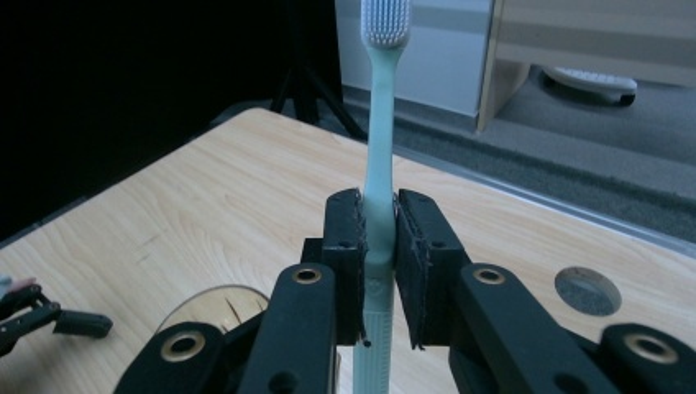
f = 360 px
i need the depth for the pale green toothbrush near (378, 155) approx. 9.9 cm
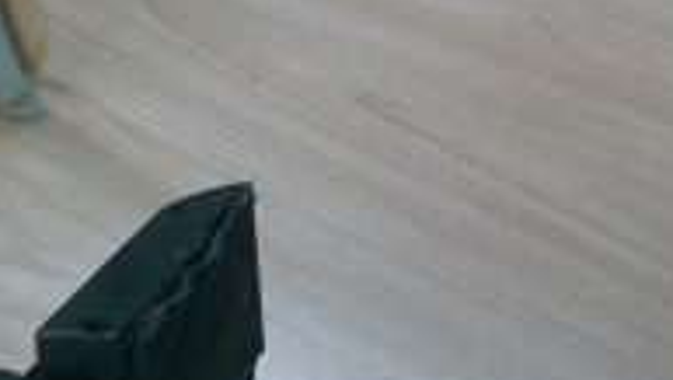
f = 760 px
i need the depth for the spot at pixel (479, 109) approx. 24.5 cm
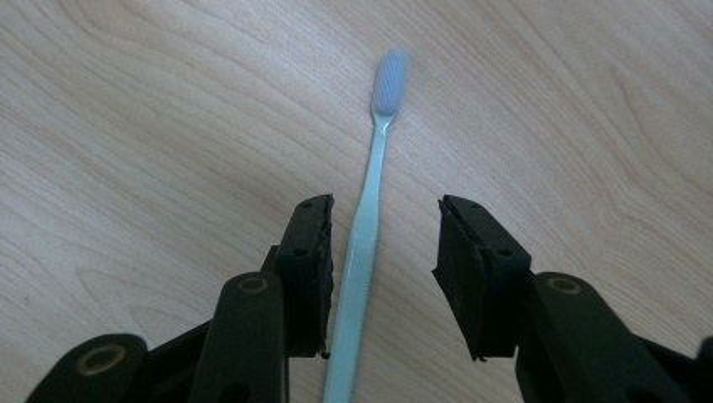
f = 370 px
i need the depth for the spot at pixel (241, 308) approx. 6.3 cm
